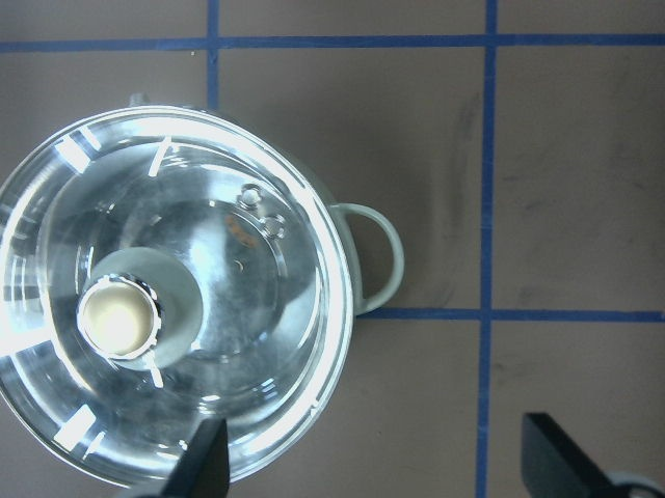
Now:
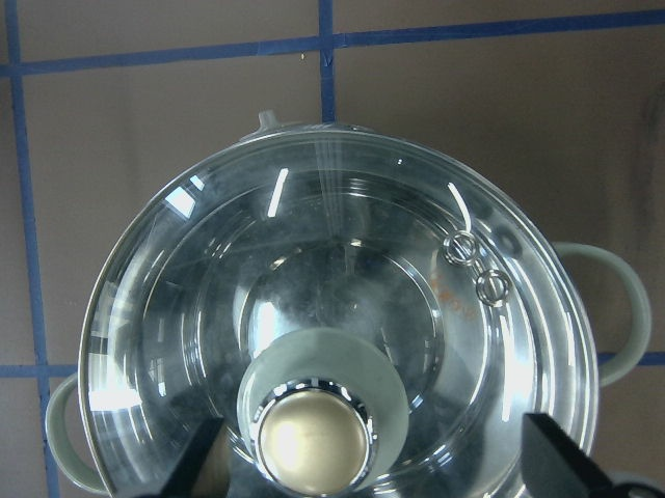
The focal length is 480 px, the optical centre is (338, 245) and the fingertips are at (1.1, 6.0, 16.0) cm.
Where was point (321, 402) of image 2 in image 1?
[130, 294]
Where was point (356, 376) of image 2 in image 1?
[164, 281]
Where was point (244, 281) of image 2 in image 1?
[128, 226]
